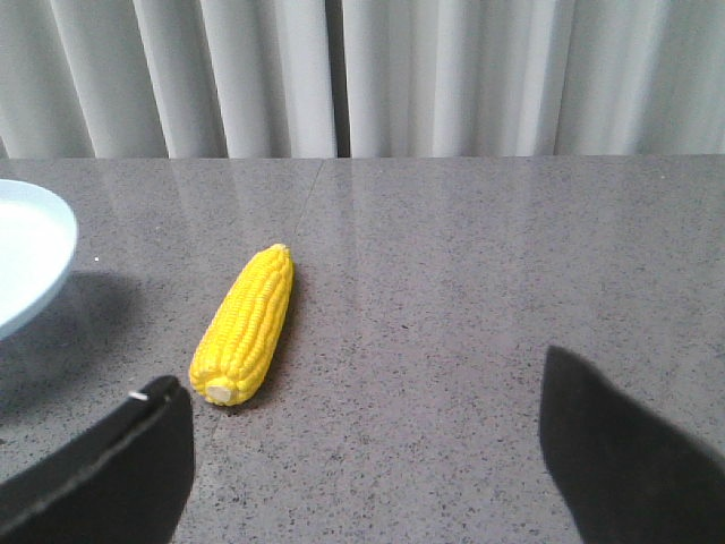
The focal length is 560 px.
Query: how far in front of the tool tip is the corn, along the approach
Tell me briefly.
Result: The corn: 22.4 centimetres.
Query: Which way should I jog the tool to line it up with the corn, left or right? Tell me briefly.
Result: Left, no doubt.
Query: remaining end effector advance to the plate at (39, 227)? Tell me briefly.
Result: That'd be 32.3 centimetres.
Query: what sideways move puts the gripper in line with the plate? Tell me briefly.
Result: Roughly 25.7 centimetres to the left.
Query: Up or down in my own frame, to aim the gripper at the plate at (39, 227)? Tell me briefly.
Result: Shift down.
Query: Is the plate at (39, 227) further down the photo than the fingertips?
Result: No.
